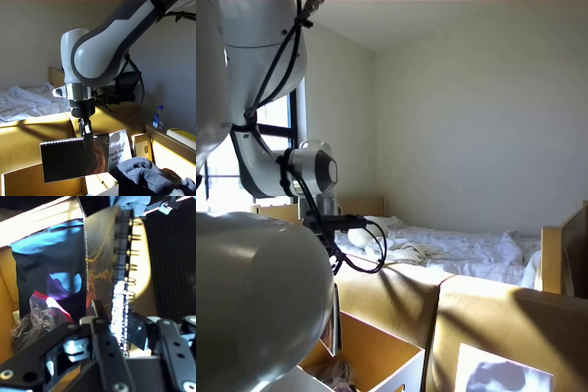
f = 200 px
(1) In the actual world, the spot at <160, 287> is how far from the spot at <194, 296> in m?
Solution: approximately 0.129 m
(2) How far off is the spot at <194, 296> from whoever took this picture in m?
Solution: approximately 0.741 m
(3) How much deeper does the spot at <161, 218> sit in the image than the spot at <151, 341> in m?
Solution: approximately 0.549 m
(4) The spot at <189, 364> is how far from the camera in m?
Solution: approximately 0.085 m
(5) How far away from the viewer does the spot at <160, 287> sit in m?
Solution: approximately 0.712 m
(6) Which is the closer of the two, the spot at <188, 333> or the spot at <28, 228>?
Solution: the spot at <188, 333>
